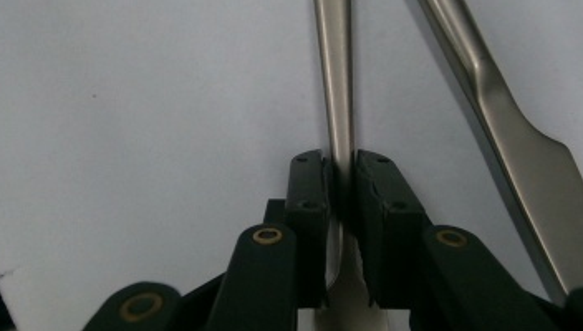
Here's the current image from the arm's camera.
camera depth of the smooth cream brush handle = not visible
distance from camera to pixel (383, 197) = 2.9 in
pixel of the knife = (524, 148)
